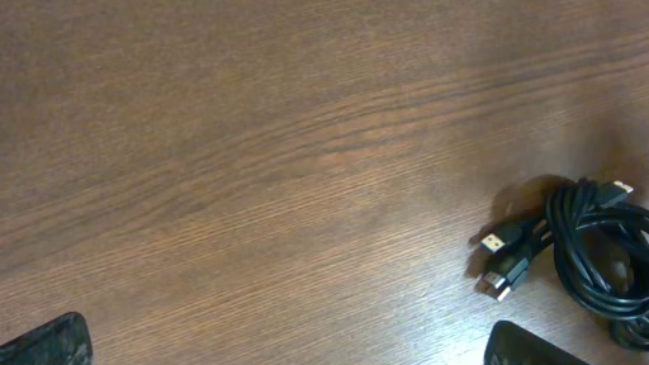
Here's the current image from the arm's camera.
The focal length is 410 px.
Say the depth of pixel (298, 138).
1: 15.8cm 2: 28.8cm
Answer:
2
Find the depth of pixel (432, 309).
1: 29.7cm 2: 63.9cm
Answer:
1
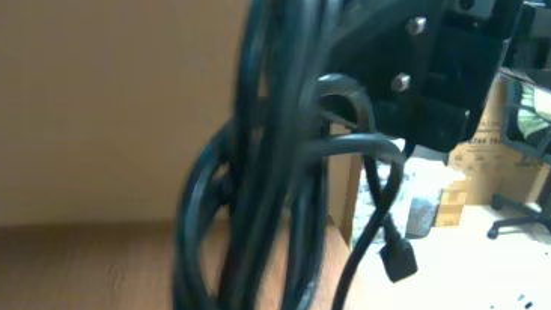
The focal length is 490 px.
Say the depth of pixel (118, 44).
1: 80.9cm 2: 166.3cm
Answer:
1
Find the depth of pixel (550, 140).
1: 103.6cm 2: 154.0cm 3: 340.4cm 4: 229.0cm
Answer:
4
